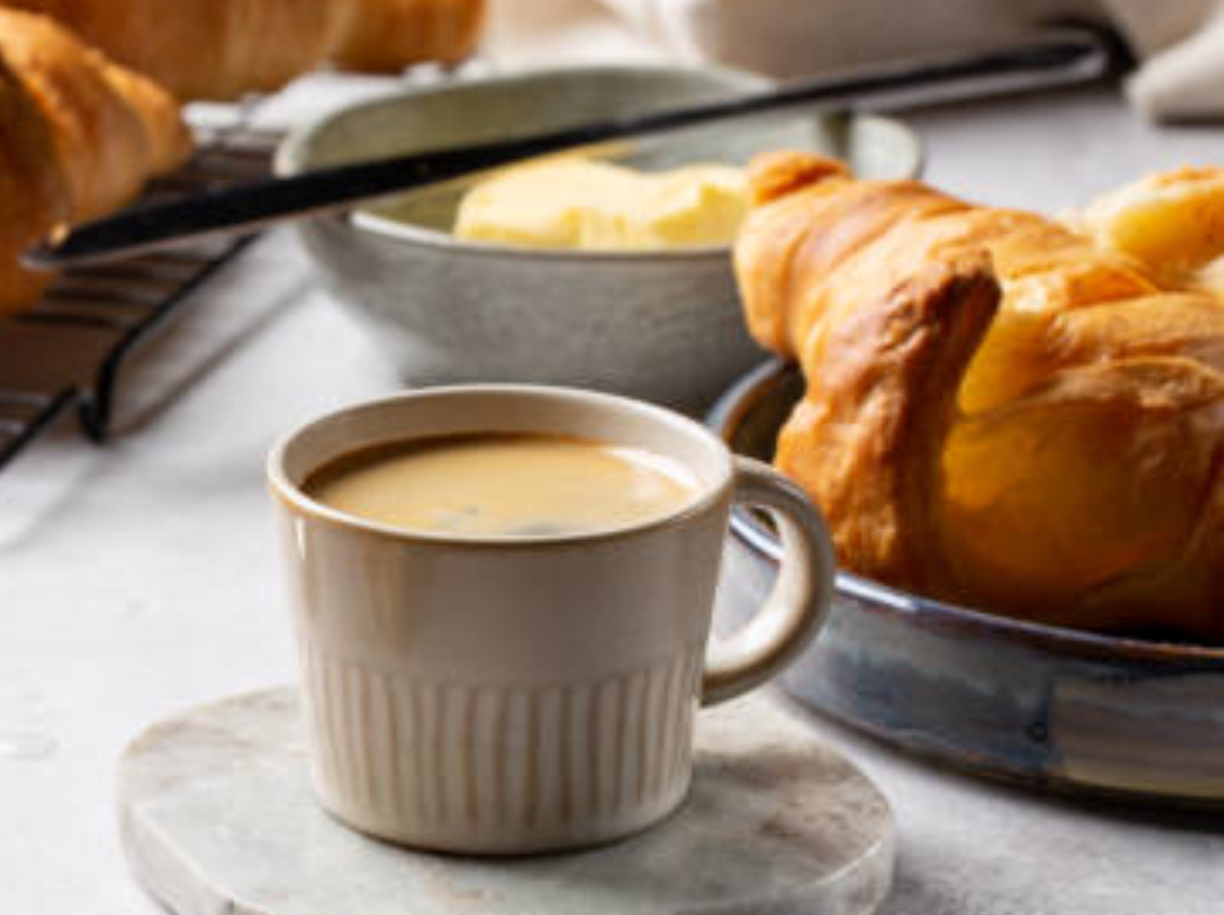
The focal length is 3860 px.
check: width of the white ceramic coffee cup at x=527, y=632 < 2 inches? Return a boolean.
False
What length does the ceramic bowl with butter at x=554, y=289 have in inches?
Around 4.7 inches.
How far back from the lens is the ceramic bowl with butter at x=554, y=289 in inches?
Around 29.5 inches.
Camera distance of the marble coaster at x=500, y=913 in inches?
Around 22.6 inches.
Could you tell me how far apart the white ceramic coffee cup at x=527, y=632 and the marble coaster at x=500, y=913 really are in inches?
Around 1.7 inches.
